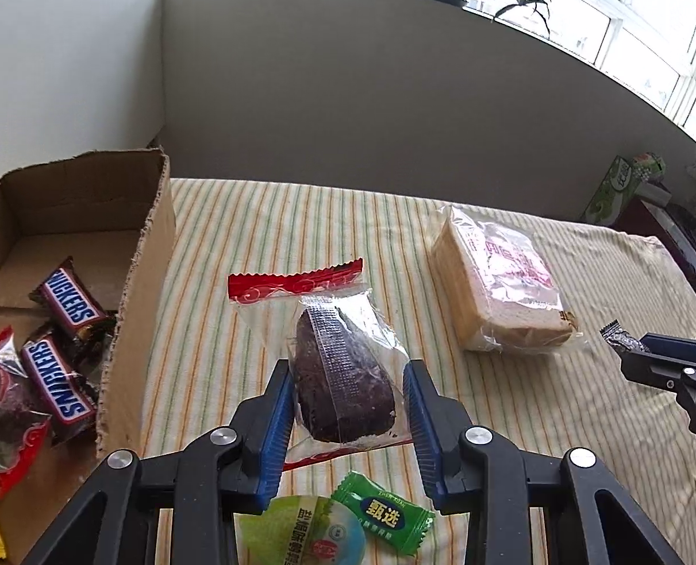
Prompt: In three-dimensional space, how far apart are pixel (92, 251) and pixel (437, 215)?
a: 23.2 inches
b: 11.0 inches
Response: b

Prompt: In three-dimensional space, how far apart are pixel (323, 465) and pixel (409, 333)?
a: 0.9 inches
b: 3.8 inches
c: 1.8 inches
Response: b

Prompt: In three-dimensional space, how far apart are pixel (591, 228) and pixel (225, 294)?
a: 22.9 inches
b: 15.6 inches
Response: b

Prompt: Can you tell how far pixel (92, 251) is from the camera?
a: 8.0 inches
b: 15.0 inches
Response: a

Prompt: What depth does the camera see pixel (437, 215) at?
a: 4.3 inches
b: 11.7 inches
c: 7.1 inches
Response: b

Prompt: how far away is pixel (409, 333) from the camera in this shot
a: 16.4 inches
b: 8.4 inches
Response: b

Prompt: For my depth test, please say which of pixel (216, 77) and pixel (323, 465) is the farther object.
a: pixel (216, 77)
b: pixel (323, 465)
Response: a

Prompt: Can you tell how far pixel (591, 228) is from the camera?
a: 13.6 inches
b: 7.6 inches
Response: a

